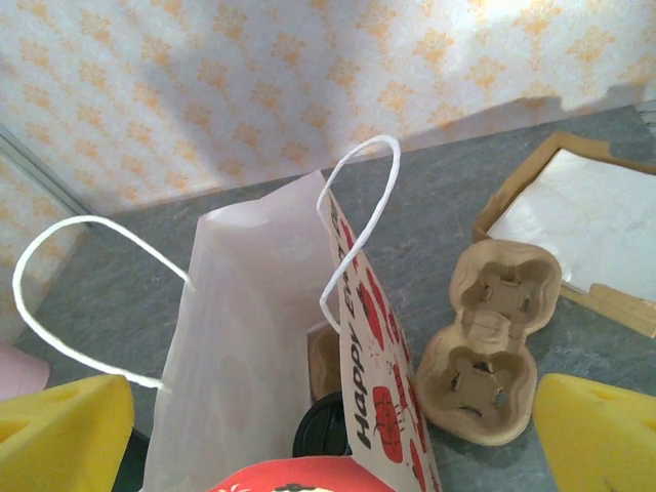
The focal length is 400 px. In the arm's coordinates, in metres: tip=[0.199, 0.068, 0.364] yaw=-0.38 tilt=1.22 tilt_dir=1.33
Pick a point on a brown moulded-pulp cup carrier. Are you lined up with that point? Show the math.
Brown moulded-pulp cup carrier: at (492, 349)
Going straight down, the gripper lands: below the picture
Offset right in the picture ≈ 0.054 m
Offset up in the picture ≈ 0.153 m
Picture right, in the arm's axes = (cos(yaw), sin(yaw)) = (cos(-0.38), sin(-0.38)) = (0.929, -0.371)
Picture up, in the arm's axes = (-sin(yaw), cos(yaw)) = (0.371, 0.929)
Move = offset right * picture right + offset up * picture up = 0.054 * (0.929, -0.371) + 0.153 * (0.371, 0.929) = (0.107, 0.122) m
New position = tip + move = (0.199, 0.068) + (0.107, 0.122) = (0.306, 0.190) m
Length of the move = sqrt(0.107^2 + 0.122^2) = 0.162 m
Lined up (within 0.02 m)? 0.162 >= 0.02, so no
